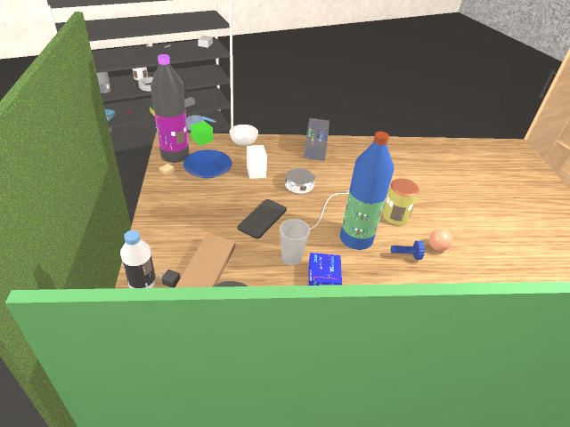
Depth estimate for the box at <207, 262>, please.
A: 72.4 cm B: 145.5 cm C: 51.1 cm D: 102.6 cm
D: 102.6 cm
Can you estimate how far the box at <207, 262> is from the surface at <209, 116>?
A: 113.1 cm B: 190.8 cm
B: 190.8 cm
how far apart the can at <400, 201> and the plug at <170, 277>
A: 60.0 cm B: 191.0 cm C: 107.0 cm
A: 60.0 cm
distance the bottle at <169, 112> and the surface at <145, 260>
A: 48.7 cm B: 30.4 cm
A: 48.7 cm
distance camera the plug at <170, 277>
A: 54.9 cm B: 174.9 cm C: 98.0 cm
C: 98.0 cm
